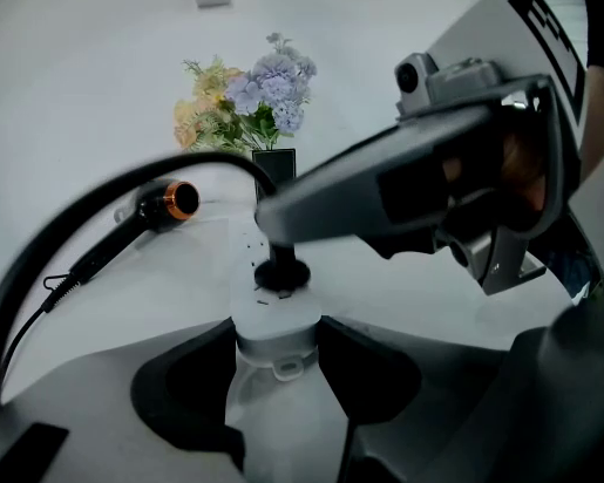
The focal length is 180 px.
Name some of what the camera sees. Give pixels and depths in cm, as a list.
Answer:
- black plug [282,273]: 10.1 cm

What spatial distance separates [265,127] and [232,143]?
7.8cm

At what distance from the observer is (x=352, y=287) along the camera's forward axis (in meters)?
0.166

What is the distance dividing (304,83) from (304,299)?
29.9 cm

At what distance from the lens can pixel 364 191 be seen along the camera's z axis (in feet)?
0.185

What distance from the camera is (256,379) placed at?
0.292 ft

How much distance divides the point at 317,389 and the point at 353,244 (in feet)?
0.589

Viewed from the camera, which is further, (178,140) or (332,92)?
(332,92)

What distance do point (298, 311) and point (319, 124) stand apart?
494mm

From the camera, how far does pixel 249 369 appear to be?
0.326 ft

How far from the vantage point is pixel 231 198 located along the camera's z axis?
43.2cm

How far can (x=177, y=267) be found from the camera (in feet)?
0.566

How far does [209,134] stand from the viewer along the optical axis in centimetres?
22.5

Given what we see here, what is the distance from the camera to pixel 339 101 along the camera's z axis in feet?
1.378

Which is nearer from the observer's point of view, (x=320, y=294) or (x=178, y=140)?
(x=320, y=294)

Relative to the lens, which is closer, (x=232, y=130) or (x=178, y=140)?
(x=178, y=140)

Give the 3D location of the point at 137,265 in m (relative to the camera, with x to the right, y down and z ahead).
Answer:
(-0.207, 0.033, 0.168)

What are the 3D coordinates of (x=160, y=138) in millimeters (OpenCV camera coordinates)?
(-341, -255, 312)
